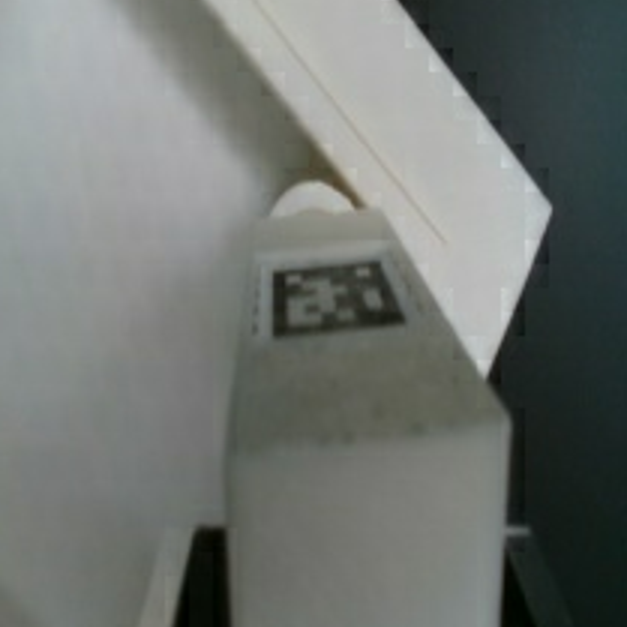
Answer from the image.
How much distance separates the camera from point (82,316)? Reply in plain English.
Roughly 147 millimeters from the viewpoint.
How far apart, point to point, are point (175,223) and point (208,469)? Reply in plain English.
Roughly 45 millimeters in a straight line.
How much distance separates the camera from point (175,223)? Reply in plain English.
Close to 146 millimeters.
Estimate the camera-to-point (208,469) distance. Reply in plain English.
Point (208,469) sits about 152 millimeters away.
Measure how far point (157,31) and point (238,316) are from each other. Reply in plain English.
Around 53 millimeters, point to point.
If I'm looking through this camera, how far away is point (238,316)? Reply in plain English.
Around 149 millimeters.
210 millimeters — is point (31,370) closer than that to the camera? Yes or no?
Yes.
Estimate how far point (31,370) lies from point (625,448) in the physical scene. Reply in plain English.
About 194 millimeters, straight-line.
